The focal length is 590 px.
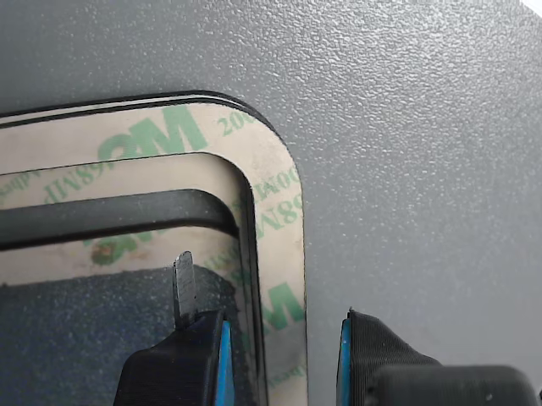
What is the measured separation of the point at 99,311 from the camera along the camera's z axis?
16.2 centimetres

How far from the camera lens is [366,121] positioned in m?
0.148

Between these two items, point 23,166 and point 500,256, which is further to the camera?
point 500,256

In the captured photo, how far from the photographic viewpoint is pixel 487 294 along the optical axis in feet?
0.573

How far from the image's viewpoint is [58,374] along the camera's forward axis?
16.9 centimetres

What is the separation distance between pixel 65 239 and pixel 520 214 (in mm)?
132

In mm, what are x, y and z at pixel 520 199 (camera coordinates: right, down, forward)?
(72, -5, 162)

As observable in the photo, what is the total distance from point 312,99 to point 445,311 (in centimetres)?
8.0

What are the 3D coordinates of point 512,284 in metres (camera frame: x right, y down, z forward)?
(0.075, 0.022, 0.174)

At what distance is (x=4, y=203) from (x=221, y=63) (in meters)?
0.066

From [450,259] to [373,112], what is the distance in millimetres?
52

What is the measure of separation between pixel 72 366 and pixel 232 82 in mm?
101

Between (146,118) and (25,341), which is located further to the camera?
(25,341)

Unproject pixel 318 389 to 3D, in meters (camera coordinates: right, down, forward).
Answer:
(0.012, 0.056, 0.181)

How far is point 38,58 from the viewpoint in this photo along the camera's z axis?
0.130 metres

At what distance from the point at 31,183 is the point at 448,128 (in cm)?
11.0

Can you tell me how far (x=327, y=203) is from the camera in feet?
0.511

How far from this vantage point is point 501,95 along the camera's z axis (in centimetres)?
14.8

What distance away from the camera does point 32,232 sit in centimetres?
14.8

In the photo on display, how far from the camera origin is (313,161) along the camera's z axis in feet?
0.494
